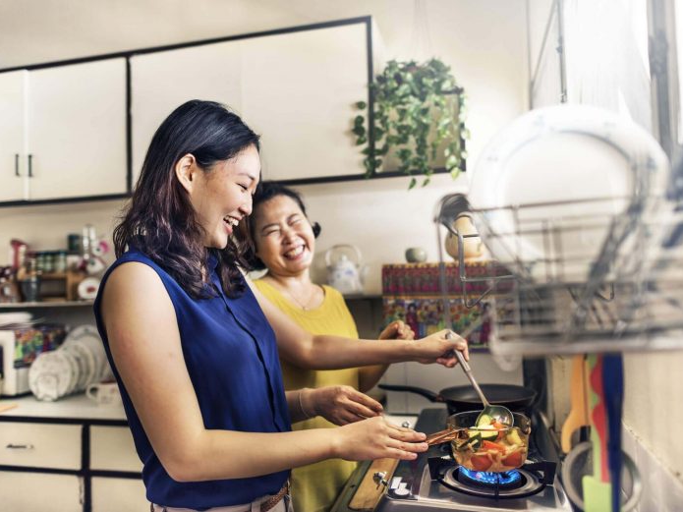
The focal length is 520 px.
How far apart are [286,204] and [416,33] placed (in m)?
1.19

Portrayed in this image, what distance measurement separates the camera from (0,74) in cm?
248

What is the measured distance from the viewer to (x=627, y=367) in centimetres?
98

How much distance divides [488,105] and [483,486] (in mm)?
1738

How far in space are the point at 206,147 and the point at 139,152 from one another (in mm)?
1378

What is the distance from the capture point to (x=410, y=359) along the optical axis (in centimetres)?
128

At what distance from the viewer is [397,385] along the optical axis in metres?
2.13

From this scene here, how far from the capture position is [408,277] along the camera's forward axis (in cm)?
206

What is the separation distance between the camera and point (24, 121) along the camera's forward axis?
8.02 ft

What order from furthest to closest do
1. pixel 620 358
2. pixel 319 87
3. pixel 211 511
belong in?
1. pixel 319 87
2. pixel 211 511
3. pixel 620 358

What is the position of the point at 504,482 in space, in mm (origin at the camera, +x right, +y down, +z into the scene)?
(312, 432, 988)

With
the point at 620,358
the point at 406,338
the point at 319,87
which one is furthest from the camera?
the point at 319,87

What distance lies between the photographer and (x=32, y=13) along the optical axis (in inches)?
114

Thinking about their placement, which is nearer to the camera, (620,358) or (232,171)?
(620,358)

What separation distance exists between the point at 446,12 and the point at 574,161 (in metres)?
2.13

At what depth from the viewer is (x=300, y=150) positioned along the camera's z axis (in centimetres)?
210

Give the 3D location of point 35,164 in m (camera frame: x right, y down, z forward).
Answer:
(-1.39, -0.42, 2.42)

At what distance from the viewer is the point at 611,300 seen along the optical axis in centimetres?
47

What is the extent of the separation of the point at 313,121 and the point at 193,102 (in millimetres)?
1032

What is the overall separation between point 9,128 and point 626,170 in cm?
274

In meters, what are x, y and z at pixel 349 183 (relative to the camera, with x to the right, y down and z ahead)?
(0.03, -0.30, 2.15)

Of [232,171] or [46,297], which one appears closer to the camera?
[232,171]

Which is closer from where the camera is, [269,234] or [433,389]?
[269,234]
